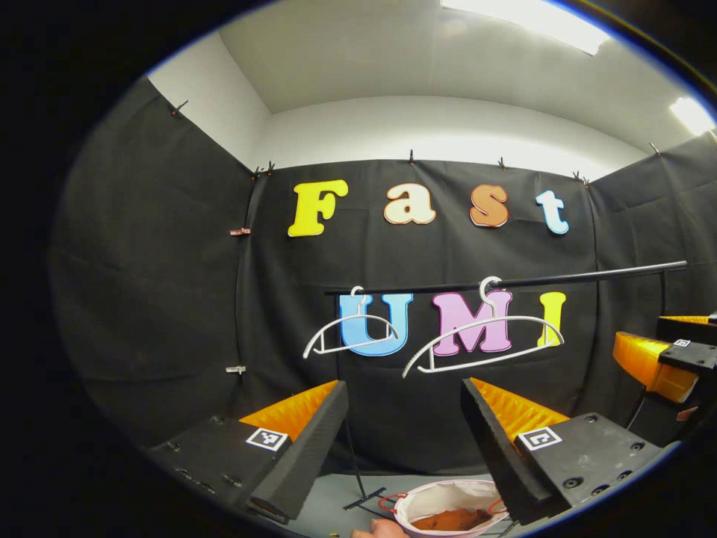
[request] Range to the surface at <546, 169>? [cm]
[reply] 107.9 cm.
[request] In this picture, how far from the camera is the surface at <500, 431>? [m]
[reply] 0.071 m.
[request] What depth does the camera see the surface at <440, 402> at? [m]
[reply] 0.831 m.
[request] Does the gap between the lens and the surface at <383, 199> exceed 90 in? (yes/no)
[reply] No.
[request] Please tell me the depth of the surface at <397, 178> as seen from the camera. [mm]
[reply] 1137 mm.
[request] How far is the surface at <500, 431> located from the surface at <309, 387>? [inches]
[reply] 42.3 in.
